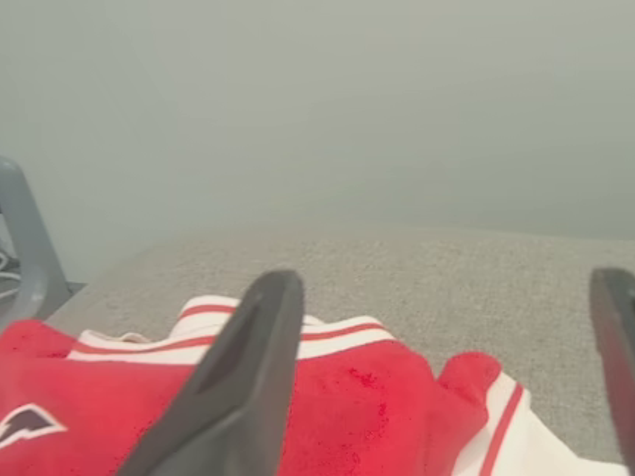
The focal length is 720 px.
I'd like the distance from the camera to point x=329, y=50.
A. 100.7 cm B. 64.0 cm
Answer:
B
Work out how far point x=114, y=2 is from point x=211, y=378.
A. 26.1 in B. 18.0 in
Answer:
A
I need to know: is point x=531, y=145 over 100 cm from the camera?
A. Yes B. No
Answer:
B
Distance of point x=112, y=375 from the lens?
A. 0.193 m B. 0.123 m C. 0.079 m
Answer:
A
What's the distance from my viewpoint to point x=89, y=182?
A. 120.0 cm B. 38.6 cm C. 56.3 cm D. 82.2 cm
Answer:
D
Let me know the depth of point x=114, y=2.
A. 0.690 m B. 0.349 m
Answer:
A
